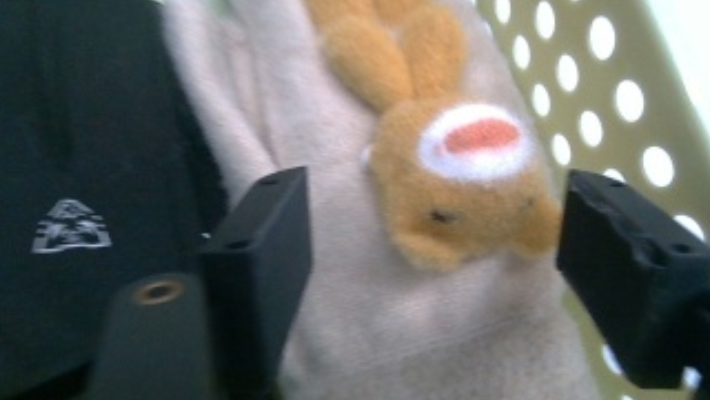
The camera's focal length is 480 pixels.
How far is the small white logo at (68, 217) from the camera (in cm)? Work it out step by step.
True size: about 1.2 cm
Endpoints: (66, 198), (72, 247)
Size in pixels = sqrt((72 - 66)^2 + (247 - 198)^2) = 49 px
Depth = focal length * true size / size in pixels = 480 * 1.2 / 49 = 11.8 cm
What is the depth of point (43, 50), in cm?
12.6
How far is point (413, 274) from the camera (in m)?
0.115
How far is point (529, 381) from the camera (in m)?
0.114
